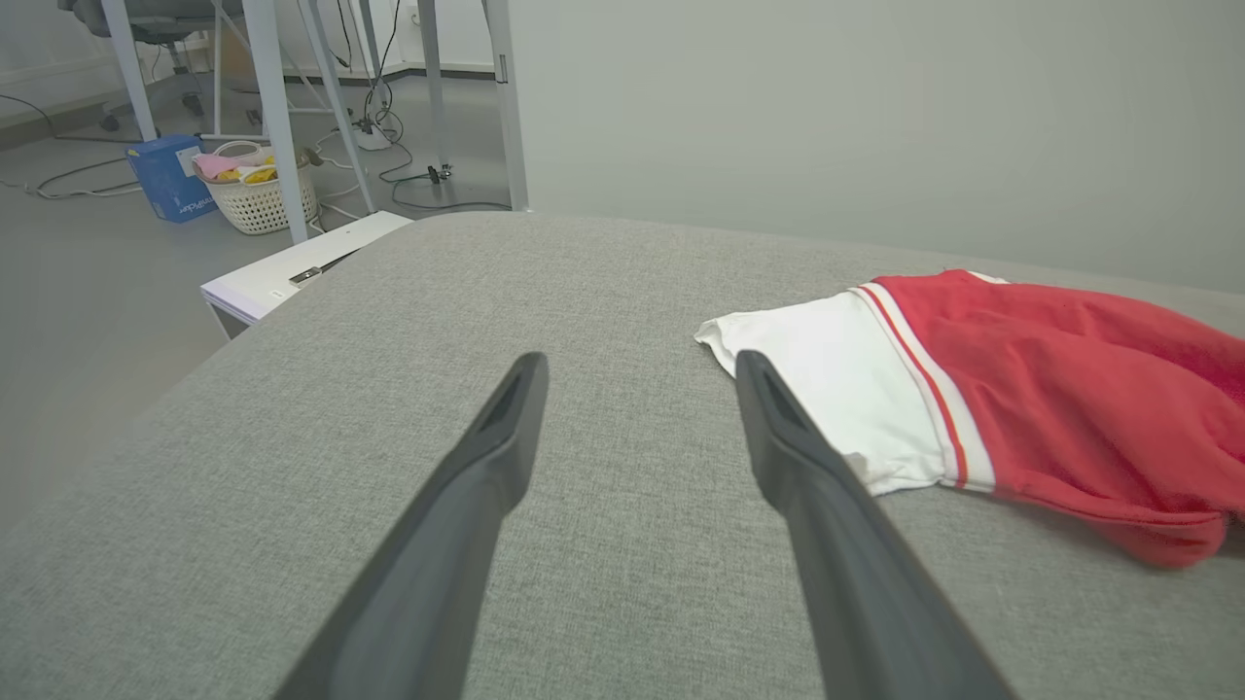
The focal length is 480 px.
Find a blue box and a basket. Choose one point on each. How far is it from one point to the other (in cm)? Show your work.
Blue box: pixel (175, 191), depth ≈ 118.6 cm
Basket: pixel (253, 207), depth ≈ 112.2 cm
Gap across the image ≈ 27.7 cm
Depth gap = 118.6 − 112.2 = 6.4 cm
Straight-line distance = √(gap across the image² + depth gap²) = √(27.7² + 6.4²) = 28.4 cm
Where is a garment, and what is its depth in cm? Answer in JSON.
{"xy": [1074, 387], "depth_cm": 19.6}
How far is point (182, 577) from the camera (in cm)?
17.7
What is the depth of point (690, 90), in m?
0.58
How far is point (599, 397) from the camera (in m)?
0.25
